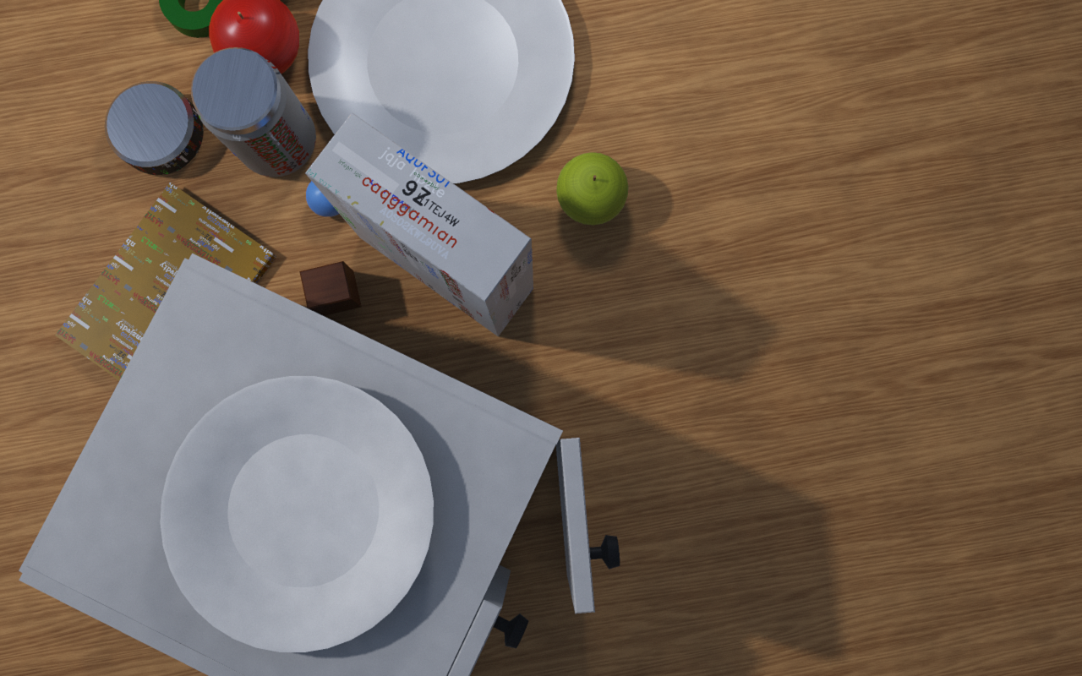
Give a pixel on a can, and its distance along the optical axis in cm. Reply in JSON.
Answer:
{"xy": [154, 128], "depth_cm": 89.8}

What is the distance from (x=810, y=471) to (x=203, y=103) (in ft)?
2.089

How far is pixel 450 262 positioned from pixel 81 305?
423 millimetres

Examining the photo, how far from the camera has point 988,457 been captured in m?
0.897

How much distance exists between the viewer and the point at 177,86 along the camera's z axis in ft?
3.083

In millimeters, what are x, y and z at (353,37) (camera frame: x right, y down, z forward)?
(-185, -297, 936)

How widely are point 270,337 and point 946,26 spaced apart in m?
0.726

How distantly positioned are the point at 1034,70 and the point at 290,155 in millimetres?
734

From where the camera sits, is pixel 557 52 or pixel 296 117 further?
pixel 557 52

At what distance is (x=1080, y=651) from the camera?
0.877 meters

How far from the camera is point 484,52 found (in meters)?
0.940

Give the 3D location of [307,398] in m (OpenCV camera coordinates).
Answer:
(-0.166, 0.043, 0.672)

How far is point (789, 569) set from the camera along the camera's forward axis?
0.885 m

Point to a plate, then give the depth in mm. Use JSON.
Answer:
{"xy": [297, 514], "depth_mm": 674}

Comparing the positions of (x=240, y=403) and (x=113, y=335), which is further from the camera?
(x=113, y=335)

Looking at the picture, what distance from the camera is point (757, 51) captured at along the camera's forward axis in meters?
0.944

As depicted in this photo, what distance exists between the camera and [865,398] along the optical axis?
904 millimetres

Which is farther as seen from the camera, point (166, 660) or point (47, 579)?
point (166, 660)

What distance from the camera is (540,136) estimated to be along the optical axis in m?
0.915
